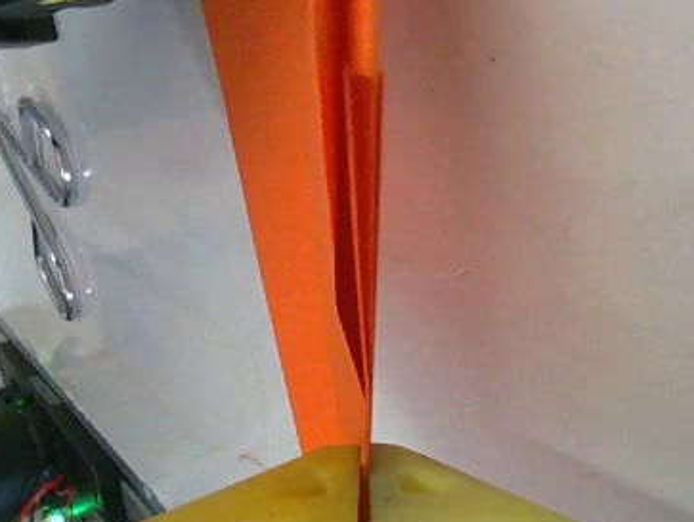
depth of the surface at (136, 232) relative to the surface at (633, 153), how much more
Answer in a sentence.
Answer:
My estimate is 6.1 inches.
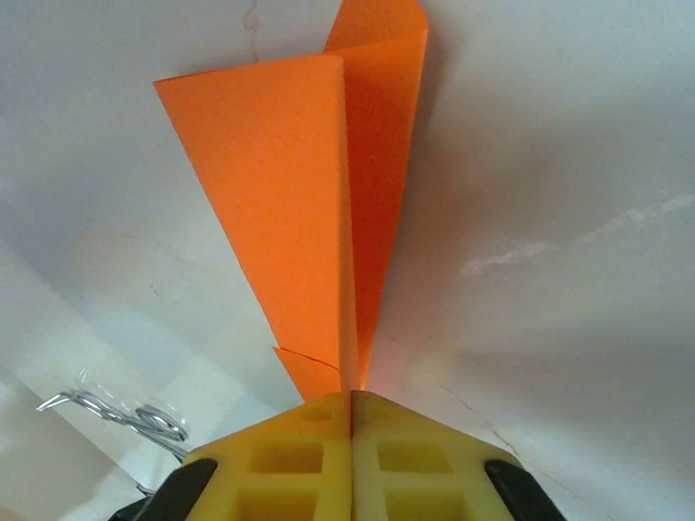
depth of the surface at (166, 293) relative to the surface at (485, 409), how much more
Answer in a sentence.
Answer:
My estimate is 2.4 inches.
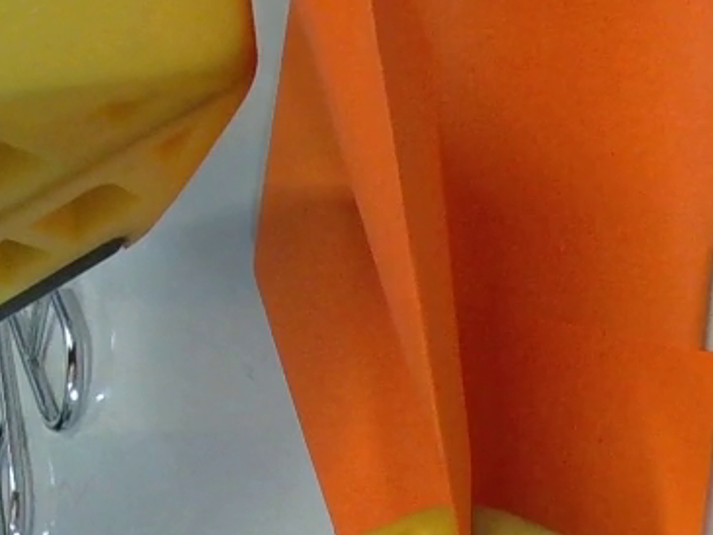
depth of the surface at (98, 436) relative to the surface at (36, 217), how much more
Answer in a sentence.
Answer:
My estimate is 5.4 inches.
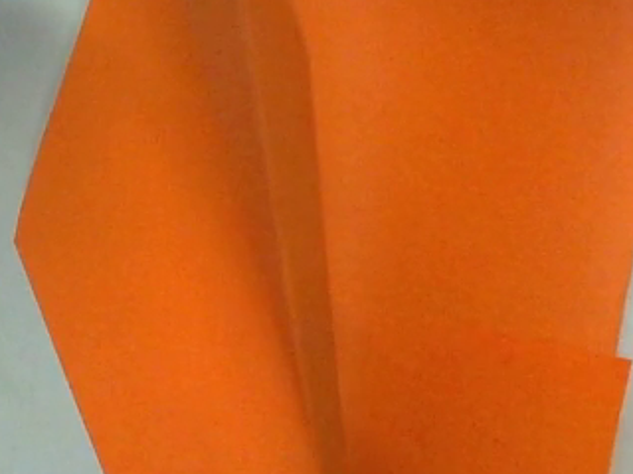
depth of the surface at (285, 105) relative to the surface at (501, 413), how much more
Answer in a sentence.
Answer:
My estimate is 1.0 inches.
